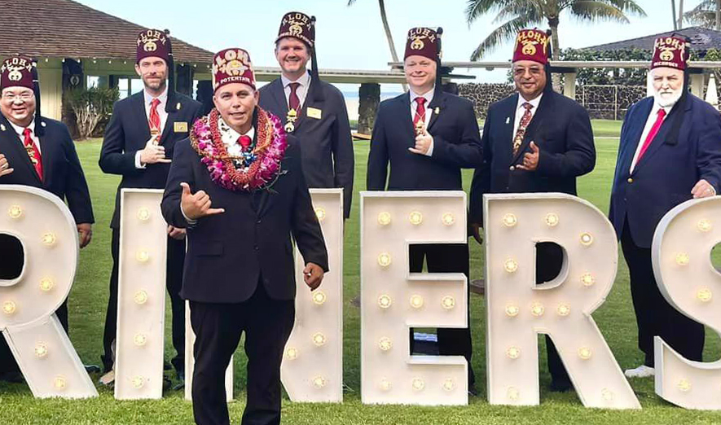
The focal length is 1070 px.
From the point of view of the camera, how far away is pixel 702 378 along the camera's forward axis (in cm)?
519

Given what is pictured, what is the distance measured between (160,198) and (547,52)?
220 centimetres

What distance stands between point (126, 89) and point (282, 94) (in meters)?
30.8

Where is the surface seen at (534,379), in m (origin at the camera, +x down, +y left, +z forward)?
(0.80, -0.83, 5.22)

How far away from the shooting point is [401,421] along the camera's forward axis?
491 centimetres

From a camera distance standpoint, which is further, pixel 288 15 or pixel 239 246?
pixel 288 15

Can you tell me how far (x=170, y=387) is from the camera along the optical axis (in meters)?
5.45

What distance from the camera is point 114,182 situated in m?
17.5

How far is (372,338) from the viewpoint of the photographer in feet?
17.0

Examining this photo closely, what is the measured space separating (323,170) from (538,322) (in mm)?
1402

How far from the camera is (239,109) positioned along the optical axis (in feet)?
13.8

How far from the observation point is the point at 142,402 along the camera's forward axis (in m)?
5.10

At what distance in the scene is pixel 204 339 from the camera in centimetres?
435

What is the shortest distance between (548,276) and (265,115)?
7.14 ft

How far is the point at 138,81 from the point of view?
37497mm

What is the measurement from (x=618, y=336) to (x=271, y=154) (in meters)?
3.65

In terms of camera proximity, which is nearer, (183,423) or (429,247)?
(183,423)

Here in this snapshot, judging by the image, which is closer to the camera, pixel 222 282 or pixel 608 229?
pixel 222 282

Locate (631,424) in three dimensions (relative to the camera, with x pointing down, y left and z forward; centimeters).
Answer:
(95, -121, 492)

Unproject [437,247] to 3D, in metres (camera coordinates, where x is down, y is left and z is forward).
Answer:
(0.18, -0.40, 5.63)

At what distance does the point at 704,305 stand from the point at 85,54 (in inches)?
1157
